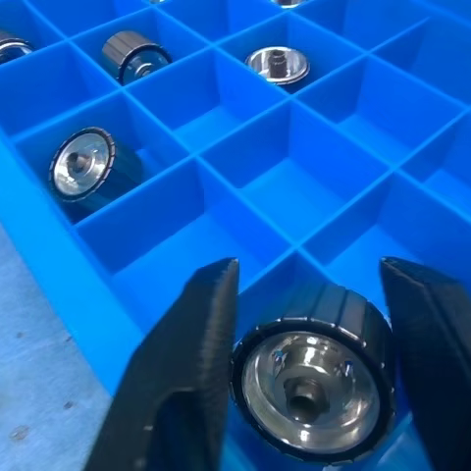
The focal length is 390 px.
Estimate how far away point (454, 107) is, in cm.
16.9
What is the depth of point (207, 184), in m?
0.158
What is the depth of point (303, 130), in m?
0.174
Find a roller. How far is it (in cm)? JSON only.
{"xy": [312, 371], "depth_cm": 8.2}
